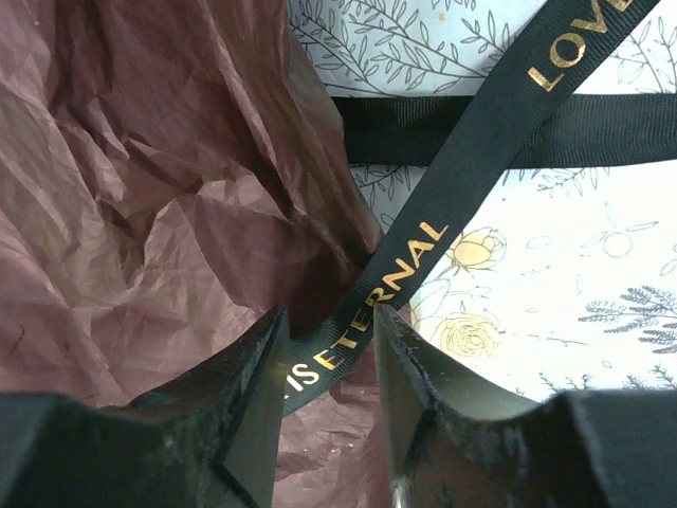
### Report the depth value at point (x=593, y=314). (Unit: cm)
17.0cm

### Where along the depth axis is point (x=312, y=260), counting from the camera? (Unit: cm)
15.9cm

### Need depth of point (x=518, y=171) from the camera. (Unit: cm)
15.8cm

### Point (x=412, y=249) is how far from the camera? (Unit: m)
0.141m

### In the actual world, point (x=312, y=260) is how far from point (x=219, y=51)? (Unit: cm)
7.1cm

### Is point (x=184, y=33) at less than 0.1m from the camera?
no

